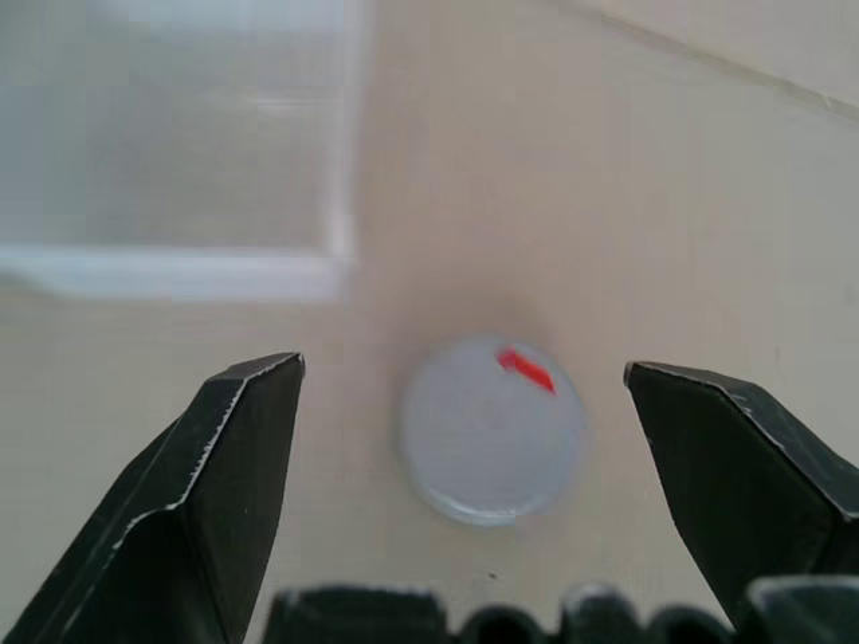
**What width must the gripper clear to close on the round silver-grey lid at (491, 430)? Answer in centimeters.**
4.9

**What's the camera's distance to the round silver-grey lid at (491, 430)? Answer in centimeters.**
14.6

